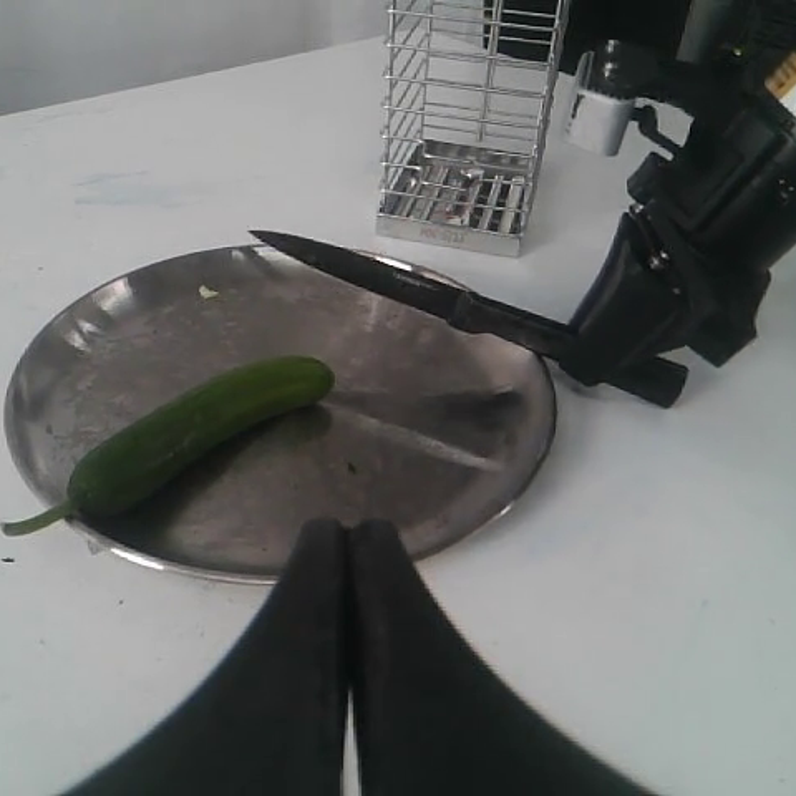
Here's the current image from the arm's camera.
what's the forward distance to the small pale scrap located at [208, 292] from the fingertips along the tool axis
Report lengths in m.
Estimated 0.341 metres.
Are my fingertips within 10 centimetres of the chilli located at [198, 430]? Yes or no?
no
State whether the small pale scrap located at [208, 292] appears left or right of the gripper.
Left for the small pale scrap located at [208, 292].
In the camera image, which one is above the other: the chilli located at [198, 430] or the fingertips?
The chilli located at [198, 430] appears above the fingertips in the camera image.
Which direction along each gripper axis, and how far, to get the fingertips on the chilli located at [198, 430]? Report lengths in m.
The TCP reaches the chilli located at [198, 430] after a tool-frame translation of 0.062 metres to the left, 0.081 metres down and 0.221 metres forward.
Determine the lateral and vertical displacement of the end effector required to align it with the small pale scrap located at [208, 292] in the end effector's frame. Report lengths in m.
Shift 0.074 metres to the left and 0.053 metres down.
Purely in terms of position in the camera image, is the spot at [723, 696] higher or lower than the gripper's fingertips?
The spot at [723, 696] is lower in the camera image.
